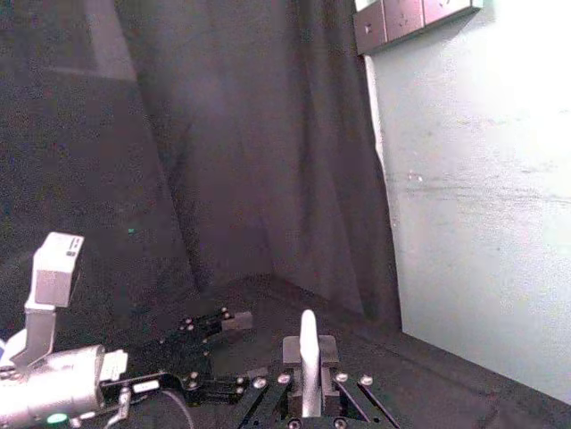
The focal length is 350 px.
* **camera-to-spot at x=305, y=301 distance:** 68.6 cm.
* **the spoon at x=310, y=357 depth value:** 14.4 cm.
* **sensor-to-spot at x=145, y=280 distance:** 77.0 cm.
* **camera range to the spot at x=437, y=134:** 73.0 cm.
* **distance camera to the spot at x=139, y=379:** 32.1 cm.
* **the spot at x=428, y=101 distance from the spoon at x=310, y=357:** 71.6 cm.
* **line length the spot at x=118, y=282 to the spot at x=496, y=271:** 77.9 cm.
